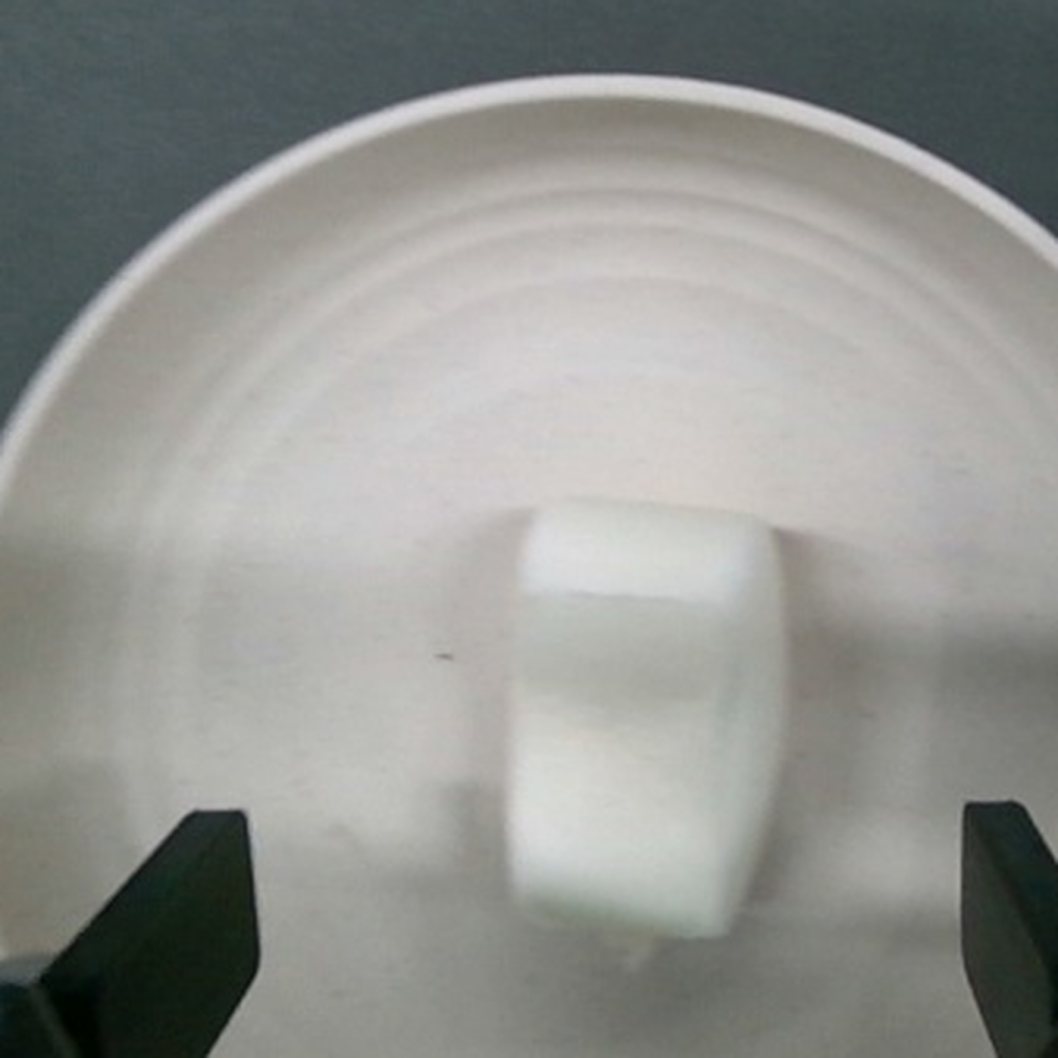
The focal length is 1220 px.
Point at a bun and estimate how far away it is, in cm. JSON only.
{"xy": [643, 721], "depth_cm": 19.8}
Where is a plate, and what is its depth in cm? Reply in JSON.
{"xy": [273, 449], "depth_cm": 19.3}
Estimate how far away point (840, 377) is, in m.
0.191
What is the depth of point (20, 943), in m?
0.184
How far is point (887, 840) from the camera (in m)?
0.199
